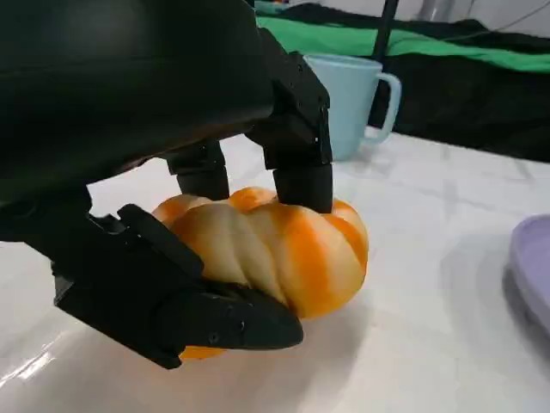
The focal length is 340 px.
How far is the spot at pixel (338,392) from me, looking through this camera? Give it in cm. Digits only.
14.1

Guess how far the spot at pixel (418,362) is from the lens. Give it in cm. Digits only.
15.8

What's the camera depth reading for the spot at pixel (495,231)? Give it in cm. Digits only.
27.1

